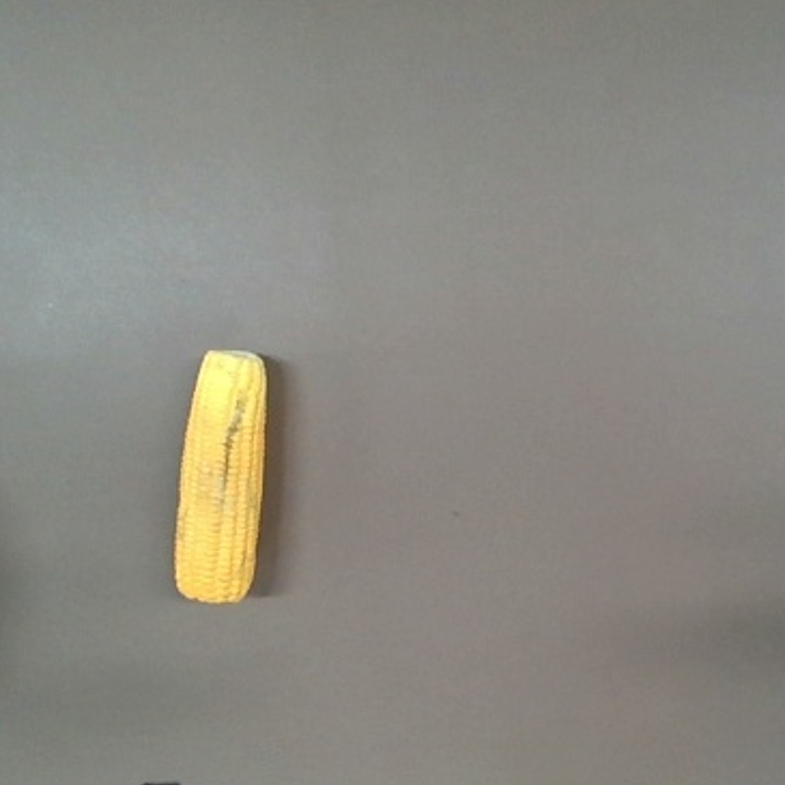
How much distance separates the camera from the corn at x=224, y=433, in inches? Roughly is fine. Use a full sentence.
The corn at x=224, y=433 has a depth from the camera of 19 inches.
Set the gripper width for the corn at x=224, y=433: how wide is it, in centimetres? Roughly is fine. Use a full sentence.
To grasp the corn at x=224, y=433, the gripper must open about 5 centimetres.
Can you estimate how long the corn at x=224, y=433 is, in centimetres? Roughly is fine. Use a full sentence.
The longest side of the corn at x=224, y=433 is approximately 15 centimetres.
